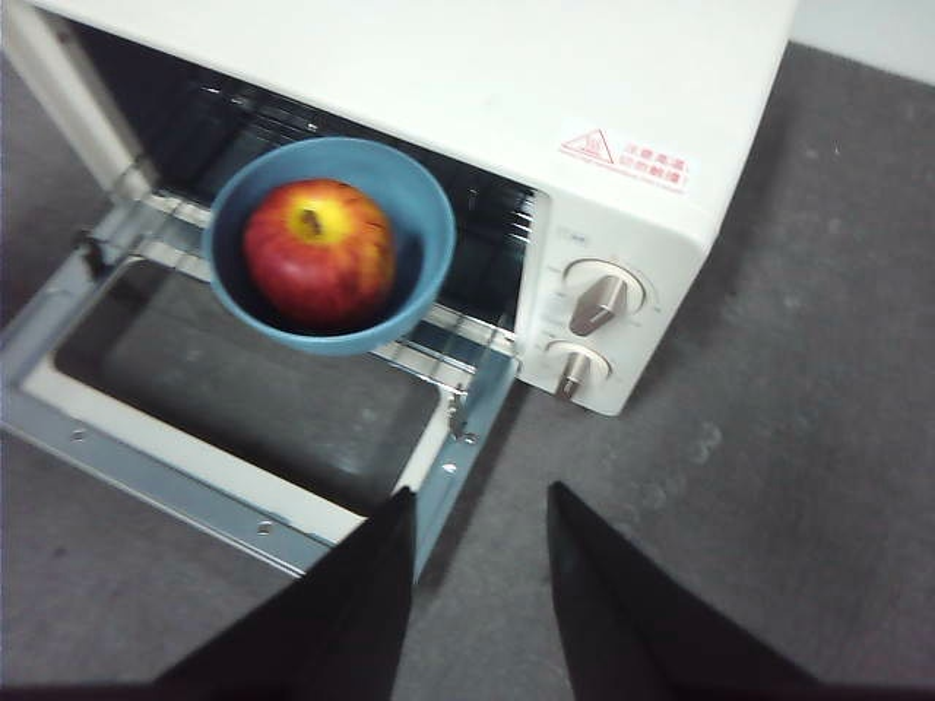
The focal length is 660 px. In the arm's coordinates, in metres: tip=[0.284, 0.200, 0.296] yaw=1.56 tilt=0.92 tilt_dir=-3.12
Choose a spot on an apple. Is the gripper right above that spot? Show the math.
Apple: pixel (320, 251)
Where the gripper would land: (495, 669)
Offset right in the picture ≈ -0.080 m
Offset up in the picture ≈ 0.159 m
Picture right, in the arm's axes = (cos(yaw), sin(yaw)) = (cos(1.56), sin(1.56)) = (0.011, 1.000)
Picture up, in the arm's axes = (-sin(yaw), cos(yaw)) = (-1.000, 0.011)
Move = offset right × picture right + offset up × picture up = -0.080 × (0.011, 1.000) + 0.159 × (-1.000, 0.011) = (-0.160, -0.078) m
Target = tip + move = (0.284, 0.200) + (-0.160, -0.078) = (0.124, 0.122) m
Distance to move = √((-0.160)² + (-0.078)²) = 0.178 m
Lined up (within 0.02 m)? 0.178 ≥ 0.02, so no
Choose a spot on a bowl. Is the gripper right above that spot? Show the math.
Bowl: pixel (417, 221)
Where the gripper would land: (495, 669)
Offset right in the picture ≈ -0.040 m
Offset up in the picture ≈ 0.206 m
Picture right, in the arm's axes = (cos(yaw), sin(yaw)) = (cos(1.56), sin(1.56)) = (0.011, 1.000)
Picture up, in the arm's axes = (-sin(yaw), cos(yaw)) = (-1.000, 0.011)
Move = offset right × picture right + offset up × picture up = -0.040 × (0.011, 1.000) + 0.206 × (-1.000, 0.011) = (-0.206, -0.038) m
Target = tip + move = (0.284, 0.200) + (-0.206, -0.038) = (0.078, 0.162) m
Distance to move = √((-0.206)² + (-0.038)²) = 0.209 m
Lined up (within 0.02 m)? 0.209 ≥ 0.02, so no
